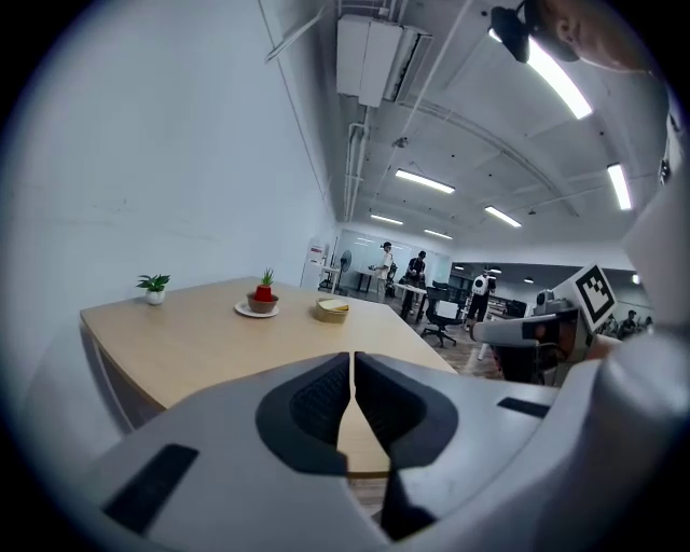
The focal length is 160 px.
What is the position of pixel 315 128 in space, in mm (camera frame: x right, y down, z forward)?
(-422, -1804, 1599)

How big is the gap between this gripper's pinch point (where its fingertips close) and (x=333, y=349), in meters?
0.342

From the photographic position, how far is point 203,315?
14.93 inches

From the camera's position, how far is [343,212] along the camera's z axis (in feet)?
16.887

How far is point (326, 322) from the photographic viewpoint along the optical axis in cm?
59.4

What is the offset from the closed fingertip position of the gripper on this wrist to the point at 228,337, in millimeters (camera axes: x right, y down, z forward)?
(-303, 102, 218)

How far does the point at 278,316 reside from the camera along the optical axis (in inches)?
21.32

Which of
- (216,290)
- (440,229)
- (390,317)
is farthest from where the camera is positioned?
(440,229)

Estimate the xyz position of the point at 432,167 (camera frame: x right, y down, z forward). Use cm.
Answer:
(188.6, -241.7, 306.7)

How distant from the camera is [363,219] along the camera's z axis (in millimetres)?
5217

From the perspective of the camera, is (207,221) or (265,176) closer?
(207,221)

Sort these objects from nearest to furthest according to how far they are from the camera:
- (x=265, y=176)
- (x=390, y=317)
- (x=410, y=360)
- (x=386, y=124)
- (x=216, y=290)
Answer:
(x=410, y=360) < (x=216, y=290) < (x=390, y=317) < (x=265, y=176) < (x=386, y=124)

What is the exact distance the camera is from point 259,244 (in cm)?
118.3

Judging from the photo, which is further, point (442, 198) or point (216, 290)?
point (442, 198)

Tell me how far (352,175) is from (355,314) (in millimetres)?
3273

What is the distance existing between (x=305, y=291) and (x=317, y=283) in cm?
206.1

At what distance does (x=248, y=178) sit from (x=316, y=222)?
2.279 m

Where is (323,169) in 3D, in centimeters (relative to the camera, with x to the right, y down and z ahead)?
(-45.5, -187.0, 260.4)

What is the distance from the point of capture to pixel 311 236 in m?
2.896

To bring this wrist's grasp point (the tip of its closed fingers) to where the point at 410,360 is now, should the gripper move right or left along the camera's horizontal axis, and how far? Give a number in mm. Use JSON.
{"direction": "right", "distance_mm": 168}

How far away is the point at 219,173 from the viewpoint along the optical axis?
59.0 cm

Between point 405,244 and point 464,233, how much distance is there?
91.13 inches

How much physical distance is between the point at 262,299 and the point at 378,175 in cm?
444.1

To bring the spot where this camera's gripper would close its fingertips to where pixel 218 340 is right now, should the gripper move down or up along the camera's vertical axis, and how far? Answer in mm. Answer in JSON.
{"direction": "down", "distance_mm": 101}

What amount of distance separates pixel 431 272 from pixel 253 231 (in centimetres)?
522.7

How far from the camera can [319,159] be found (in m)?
2.181
